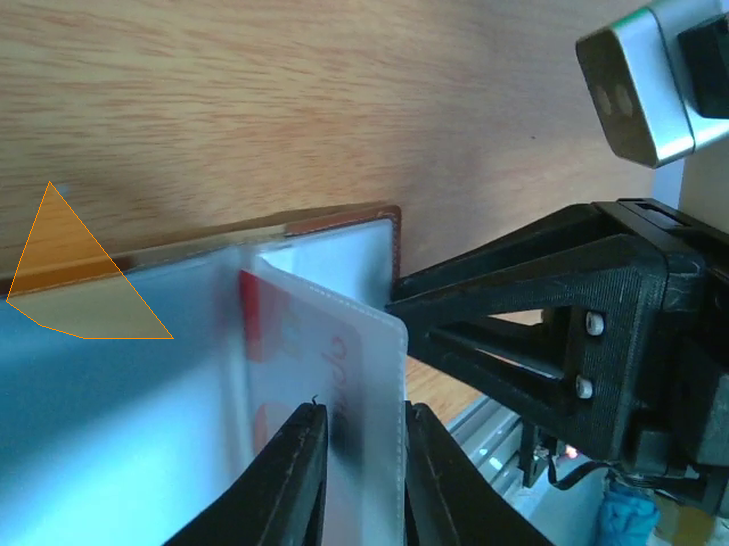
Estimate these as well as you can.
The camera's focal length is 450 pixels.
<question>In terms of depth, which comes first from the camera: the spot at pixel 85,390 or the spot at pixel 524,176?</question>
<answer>spot at pixel 85,390</answer>
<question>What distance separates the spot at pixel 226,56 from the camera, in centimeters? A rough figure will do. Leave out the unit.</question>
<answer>11</answer>
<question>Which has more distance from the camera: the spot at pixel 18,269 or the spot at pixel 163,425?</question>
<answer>spot at pixel 163,425</answer>
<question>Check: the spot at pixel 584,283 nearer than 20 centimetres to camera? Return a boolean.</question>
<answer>true</answer>
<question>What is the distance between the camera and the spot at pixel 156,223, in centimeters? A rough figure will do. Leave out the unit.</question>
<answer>11</answer>
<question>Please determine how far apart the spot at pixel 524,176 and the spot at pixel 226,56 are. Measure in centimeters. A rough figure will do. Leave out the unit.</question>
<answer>19</answer>
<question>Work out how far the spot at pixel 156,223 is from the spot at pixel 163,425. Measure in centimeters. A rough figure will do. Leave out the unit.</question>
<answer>5</answer>
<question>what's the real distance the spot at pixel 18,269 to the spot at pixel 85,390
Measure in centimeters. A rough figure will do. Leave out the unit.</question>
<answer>3</answer>
